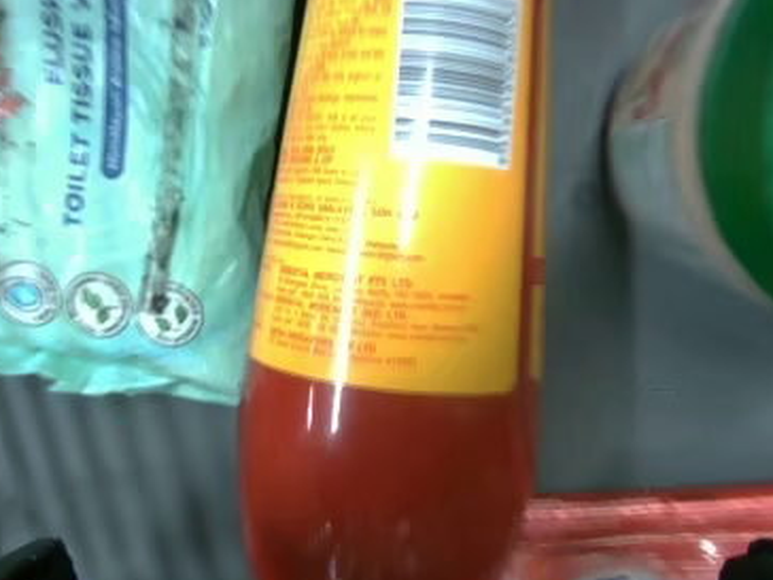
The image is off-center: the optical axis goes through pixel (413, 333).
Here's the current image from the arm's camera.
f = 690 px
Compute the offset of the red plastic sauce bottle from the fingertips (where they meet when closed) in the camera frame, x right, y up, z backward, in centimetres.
(-0.3, 2.0, -1.8)
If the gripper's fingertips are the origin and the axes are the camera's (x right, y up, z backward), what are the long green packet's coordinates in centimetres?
(-5.9, 9.0, -3.9)
